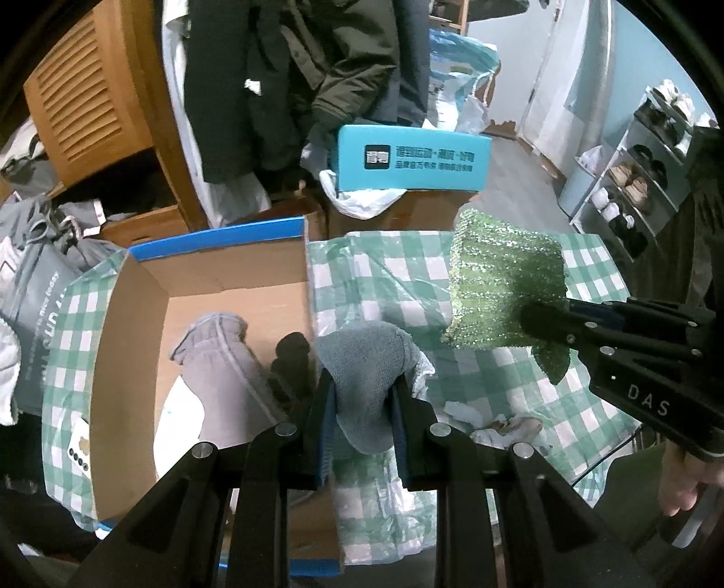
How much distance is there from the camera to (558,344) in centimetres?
13.4

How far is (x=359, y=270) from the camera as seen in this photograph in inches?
13.73

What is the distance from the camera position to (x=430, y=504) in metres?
0.221

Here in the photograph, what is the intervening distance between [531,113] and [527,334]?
195.7 centimetres

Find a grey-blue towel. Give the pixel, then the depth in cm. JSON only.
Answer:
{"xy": [367, 362], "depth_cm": 10.9}

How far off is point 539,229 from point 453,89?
83.2 centimetres

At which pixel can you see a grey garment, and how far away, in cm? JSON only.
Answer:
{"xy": [222, 362], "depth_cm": 24.2}

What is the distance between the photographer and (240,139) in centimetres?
43.8

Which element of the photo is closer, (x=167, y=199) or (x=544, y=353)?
(x=544, y=353)

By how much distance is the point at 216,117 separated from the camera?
15.06 inches

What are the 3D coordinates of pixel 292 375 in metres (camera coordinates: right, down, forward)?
(-0.064, 0.066, 0.248)

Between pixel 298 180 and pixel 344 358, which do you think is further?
pixel 298 180

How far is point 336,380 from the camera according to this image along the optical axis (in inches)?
4.27

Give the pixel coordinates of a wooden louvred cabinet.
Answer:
(91, 100)

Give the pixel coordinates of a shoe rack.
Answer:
(634, 181)

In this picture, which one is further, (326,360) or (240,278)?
(240,278)

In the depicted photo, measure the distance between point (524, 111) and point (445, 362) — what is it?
6.369ft

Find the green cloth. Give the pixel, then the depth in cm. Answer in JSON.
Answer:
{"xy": [507, 285], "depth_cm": 13.5}

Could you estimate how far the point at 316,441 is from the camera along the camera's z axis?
0.075m

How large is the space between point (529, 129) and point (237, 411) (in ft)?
6.850

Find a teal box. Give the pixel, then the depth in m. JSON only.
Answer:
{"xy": [412, 158], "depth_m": 0.492}

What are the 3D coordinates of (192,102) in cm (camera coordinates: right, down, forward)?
(-31.7, -38.2, 34.7)

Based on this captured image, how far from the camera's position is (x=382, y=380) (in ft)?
0.344
